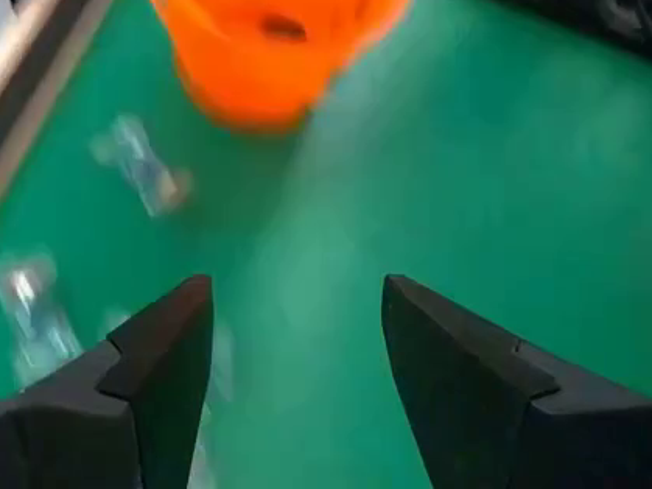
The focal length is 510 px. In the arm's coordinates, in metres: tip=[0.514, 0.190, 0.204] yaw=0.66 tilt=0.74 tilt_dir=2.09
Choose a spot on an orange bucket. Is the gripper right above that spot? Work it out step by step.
Orange bucket: at (279, 13)
Where the gripper would land: (233, 373)
Offset right in the image ≈ 0.028 m
Offset up in the image ≈ 0.254 m
Image right, in the arm's axes = (cos(yaw), sin(yaw)) = (cos(0.66), sin(0.66)) = (0.790, 0.613)
Image up, in the arm's axes = (-sin(yaw), cos(yaw)) = (-0.613, 0.790)
Move = offset right × image right + offset up × image up = 0.028 × (0.790, 0.613) + 0.254 × (-0.613, 0.790) = (-0.134, 0.218) m
New position = tip + move = (0.514, 0.190) + (-0.134, 0.218) = (0.380, 0.408) m
Length of the move = √((-0.134)² + 0.218²) = 0.256 m
Lined up (within 0.02 m)? 0.256 ≥ 0.02, so no
